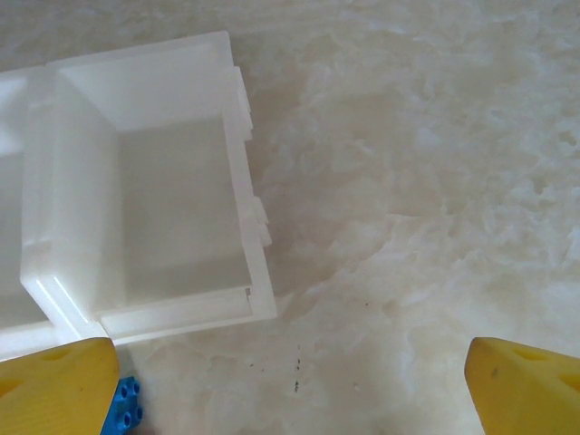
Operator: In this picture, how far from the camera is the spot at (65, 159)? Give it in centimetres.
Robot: 21.7 centimetres
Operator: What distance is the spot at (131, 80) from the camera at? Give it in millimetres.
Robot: 241 millimetres
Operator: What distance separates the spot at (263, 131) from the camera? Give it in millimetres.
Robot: 295 millimetres
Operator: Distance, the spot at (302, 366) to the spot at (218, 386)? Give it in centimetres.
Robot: 5.9 centimetres
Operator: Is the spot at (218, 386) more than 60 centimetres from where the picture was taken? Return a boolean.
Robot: false
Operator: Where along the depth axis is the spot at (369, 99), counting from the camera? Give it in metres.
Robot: 0.298 metres
